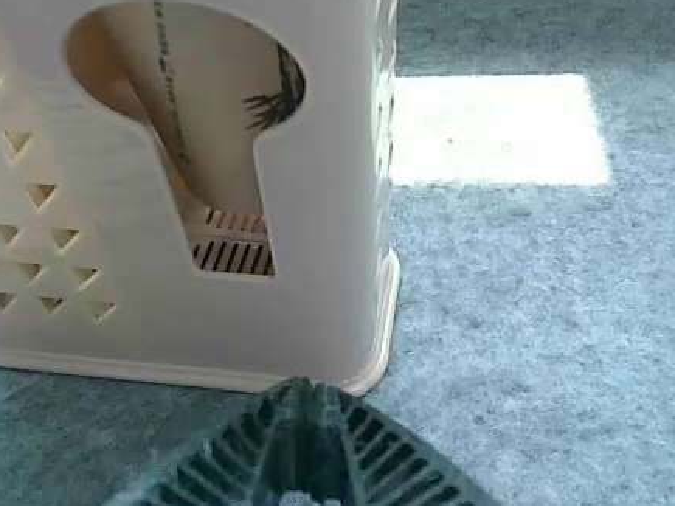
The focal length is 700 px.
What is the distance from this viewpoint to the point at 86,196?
0.568 feet

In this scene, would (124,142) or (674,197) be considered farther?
(674,197)

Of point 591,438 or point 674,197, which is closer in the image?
point 591,438

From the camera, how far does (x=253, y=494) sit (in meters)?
0.097

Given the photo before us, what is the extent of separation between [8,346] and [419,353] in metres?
0.136

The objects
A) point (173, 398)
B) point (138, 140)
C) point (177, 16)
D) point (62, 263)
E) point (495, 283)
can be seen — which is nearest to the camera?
point (177, 16)

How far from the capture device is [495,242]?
267 mm

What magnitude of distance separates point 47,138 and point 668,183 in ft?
0.780

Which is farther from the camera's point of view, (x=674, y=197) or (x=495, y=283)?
(x=674, y=197)

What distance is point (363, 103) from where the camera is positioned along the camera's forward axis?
145 mm

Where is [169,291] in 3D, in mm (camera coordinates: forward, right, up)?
(197, -47, -11)

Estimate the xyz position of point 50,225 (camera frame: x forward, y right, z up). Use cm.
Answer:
(18.4, -7.4, 0.7)

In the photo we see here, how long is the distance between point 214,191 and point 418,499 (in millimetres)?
103

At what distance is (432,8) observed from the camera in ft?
1.302

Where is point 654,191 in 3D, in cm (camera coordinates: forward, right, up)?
(28.4, 12.9, 2.5)

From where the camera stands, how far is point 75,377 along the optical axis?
0.765 feet

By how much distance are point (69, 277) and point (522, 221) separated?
0.168m

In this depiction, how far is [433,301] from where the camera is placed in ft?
0.814

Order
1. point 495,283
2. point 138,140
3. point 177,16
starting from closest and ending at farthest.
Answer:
1. point 177,16
2. point 138,140
3. point 495,283

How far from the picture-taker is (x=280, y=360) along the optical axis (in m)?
0.216

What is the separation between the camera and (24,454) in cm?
21.5

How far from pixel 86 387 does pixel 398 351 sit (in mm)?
103
